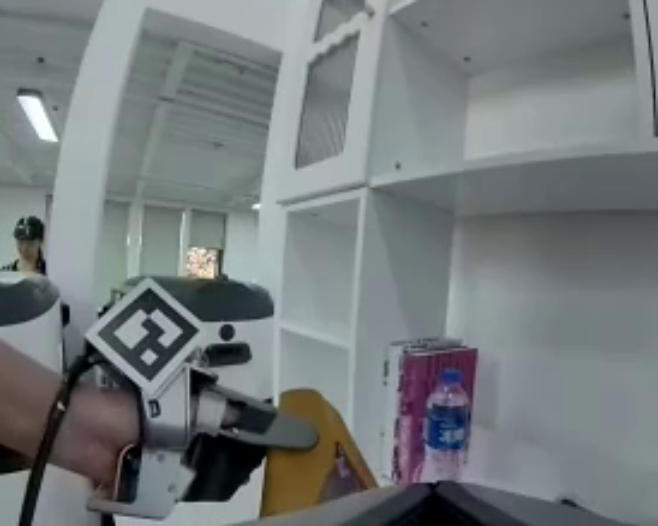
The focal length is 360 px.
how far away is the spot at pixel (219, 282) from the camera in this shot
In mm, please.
1265 mm
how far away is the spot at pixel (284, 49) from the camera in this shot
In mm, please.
1998 mm
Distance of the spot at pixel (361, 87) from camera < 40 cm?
no
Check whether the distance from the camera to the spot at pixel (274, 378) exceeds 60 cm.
yes
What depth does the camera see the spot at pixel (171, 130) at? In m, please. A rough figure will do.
3.60 m
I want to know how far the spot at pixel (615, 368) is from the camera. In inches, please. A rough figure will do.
17 in
